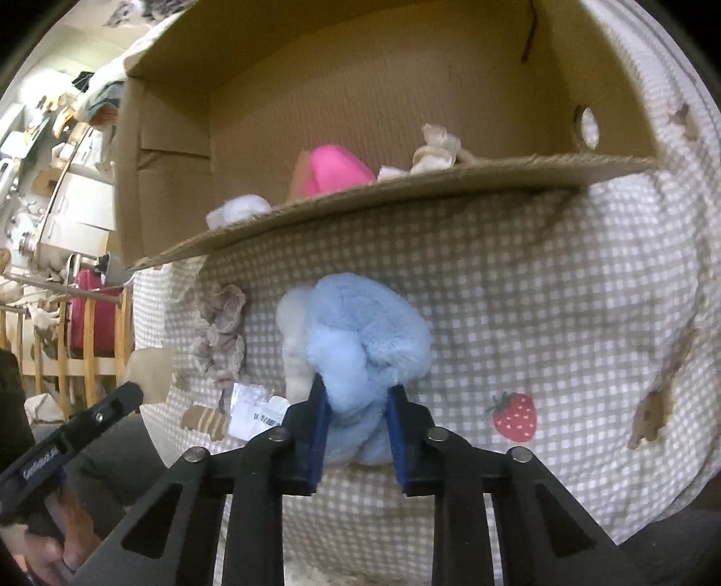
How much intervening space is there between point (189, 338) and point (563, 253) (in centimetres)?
26.0

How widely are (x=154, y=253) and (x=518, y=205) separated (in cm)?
23.4

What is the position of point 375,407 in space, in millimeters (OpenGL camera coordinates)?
(7, -39, -110)

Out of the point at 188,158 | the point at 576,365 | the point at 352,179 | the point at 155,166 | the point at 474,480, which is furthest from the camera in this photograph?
the point at 188,158

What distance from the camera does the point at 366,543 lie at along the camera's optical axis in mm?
123

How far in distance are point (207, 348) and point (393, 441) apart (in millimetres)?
150

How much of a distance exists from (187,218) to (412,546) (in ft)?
0.928

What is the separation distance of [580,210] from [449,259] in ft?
0.237

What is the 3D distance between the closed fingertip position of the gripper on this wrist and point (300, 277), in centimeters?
7.2

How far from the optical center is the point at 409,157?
0.145 metres

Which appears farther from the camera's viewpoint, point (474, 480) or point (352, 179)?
point (352, 179)

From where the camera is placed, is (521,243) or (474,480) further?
(521,243)

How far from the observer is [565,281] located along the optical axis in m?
0.098

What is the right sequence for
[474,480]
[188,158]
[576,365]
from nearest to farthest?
[474,480] → [576,365] → [188,158]

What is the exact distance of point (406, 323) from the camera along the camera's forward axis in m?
0.112

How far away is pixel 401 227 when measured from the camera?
13.2cm

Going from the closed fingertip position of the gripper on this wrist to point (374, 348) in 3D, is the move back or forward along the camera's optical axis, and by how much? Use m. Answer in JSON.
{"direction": "back", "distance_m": 0.019}

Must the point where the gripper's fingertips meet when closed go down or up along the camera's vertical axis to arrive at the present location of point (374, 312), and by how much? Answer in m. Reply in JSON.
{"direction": "up", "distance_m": 0.037}

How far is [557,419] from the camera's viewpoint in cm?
9.9

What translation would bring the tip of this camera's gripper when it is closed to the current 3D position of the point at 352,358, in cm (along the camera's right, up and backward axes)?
(-0.4, 1.9, 2.3)

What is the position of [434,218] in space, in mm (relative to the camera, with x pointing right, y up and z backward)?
(37, 45, -125)

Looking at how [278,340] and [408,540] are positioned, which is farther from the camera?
[278,340]

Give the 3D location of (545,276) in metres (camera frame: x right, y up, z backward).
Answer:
(0.083, 0.016, -0.103)

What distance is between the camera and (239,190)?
0.200 meters

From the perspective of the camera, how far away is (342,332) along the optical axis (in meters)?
0.110

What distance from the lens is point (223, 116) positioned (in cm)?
19.0
